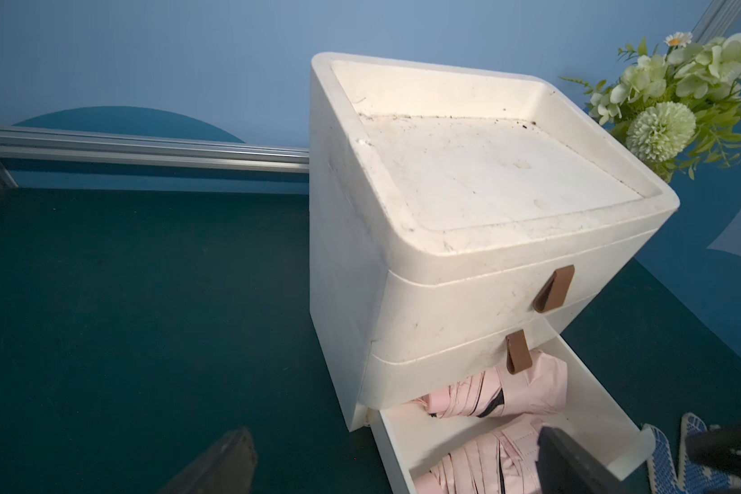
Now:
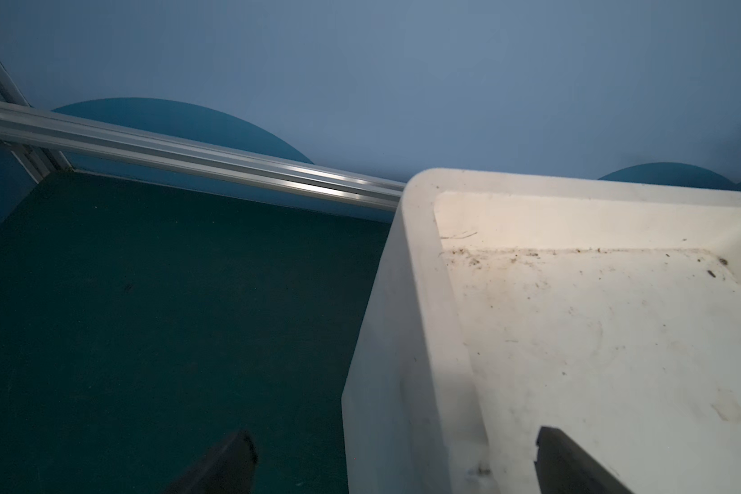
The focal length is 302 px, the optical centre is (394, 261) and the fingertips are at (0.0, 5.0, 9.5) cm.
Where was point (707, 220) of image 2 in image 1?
[511, 90]
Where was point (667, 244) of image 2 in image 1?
[495, 114]
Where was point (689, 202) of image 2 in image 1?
[493, 76]
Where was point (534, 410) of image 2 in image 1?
[406, 161]
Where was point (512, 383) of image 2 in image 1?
[394, 153]
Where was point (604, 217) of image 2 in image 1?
[443, 86]
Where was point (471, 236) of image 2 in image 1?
[362, 100]
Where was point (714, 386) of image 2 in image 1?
[516, 158]
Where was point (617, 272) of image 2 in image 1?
[462, 124]
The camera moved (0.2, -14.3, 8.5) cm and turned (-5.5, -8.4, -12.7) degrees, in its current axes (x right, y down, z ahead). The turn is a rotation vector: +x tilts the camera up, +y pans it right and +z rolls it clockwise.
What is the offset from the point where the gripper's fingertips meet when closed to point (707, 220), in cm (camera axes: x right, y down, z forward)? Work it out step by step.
Match in image 1: (511, 90)
Lens distortion: small, but non-square pixels can throw off triangulation
Estimated depth: about 19.0 cm
Right of the camera = (x - centre x) * depth / focal length = (707 - 394) * 19.0 / 302 = 19.7 cm
Down from the camera = (y - centre y) * depth / focal length = (220 - 261) * 19.0 / 302 = -2.6 cm
Offset = (right, down, depth) - fingertips = (19.7, -2.6, 19.0) - (0.0, 5.0, 9.5) = (19.7, -7.6, 9.5) cm
Would the fingertips close on that exact spot? no
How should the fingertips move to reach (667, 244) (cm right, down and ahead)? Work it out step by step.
Match in image 1: (495, 114)
Lens distortion: small, but non-square pixels can throw off triangulation
Estimated depth: about 20.3 cm
Right of the camera = (x - centre x) * depth / focal length = (667 - 394) * 20.3 / 302 = 18.4 cm
Down from the camera = (y - centre y) * depth / focal length = (244 - 261) * 20.3 / 302 = -1.1 cm
Offset = (right, down, depth) - fingertips = (18.4, -1.1, 20.3) - (0.0, 5.0, 9.5) = (18.4, -6.1, 10.8) cm
Would the fingertips close on that exact spot? no
